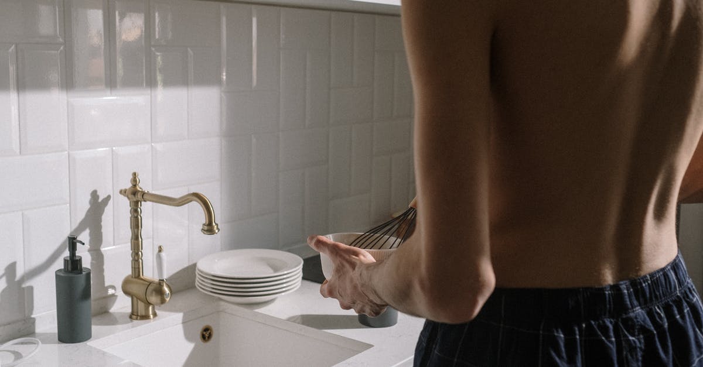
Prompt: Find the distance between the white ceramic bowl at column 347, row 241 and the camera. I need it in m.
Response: 2.129

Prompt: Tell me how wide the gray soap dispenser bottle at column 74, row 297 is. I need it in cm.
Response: 5.4

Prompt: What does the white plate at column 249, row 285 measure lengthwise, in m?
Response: 0.189

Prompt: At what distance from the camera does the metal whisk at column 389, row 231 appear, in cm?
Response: 209.7

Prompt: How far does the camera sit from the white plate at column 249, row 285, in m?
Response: 2.175

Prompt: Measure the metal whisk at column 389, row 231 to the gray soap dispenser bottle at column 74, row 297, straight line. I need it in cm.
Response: 55.7

